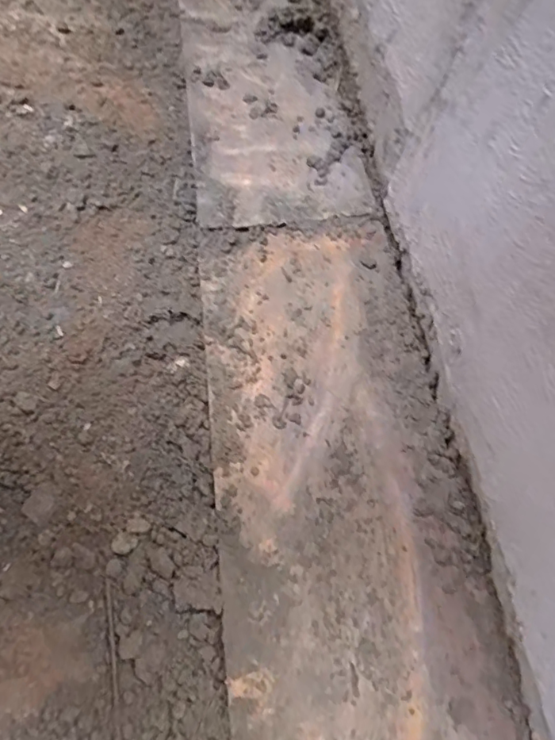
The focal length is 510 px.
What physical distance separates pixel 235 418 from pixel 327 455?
108 millimetres

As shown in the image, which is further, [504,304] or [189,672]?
[189,672]

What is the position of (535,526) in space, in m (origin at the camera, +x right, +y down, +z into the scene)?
(0.198, 0.119, 0.384)

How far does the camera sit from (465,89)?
1.437 feet

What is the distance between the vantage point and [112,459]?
55.6cm

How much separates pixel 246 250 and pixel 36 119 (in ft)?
1.26

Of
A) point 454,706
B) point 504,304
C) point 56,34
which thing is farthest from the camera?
point 56,34

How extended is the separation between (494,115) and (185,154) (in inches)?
18.63

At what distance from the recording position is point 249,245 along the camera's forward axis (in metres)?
0.67

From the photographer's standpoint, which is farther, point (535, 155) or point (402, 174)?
point (402, 174)

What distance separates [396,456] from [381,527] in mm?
75

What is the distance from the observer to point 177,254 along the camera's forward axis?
0.67 meters

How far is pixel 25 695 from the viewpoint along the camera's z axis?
1.513 ft

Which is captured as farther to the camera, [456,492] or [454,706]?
[456,492]

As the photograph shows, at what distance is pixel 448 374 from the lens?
521 millimetres

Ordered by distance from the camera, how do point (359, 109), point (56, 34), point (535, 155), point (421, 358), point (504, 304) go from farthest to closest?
point (56, 34) → point (359, 109) → point (421, 358) → point (504, 304) → point (535, 155)

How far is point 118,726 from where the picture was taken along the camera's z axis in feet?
1.49

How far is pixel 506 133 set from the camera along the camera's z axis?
0.38 m

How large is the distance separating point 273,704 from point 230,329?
1.236 feet

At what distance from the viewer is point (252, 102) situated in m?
0.80

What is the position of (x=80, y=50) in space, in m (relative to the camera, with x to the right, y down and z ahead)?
(-0.329, -0.536, 0.869)

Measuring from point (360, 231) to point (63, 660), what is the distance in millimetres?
569

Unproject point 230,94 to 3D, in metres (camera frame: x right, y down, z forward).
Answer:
(-0.074, -0.434, 0.807)
